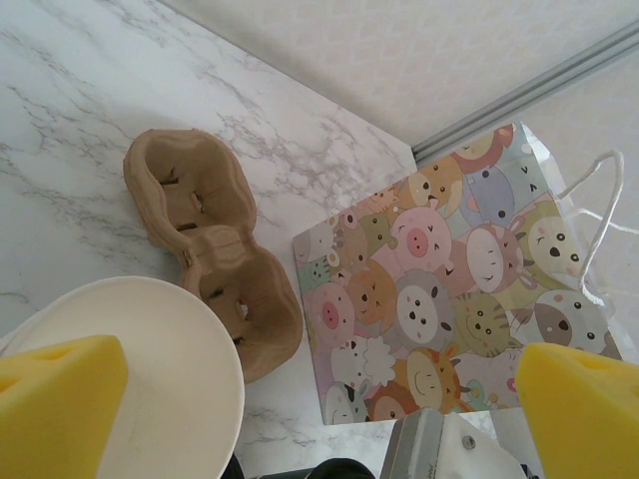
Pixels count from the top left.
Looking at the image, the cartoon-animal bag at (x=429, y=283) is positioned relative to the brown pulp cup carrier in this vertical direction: down.
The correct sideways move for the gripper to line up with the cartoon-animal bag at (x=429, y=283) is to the right.
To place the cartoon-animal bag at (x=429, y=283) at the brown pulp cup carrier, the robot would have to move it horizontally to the left in the image.
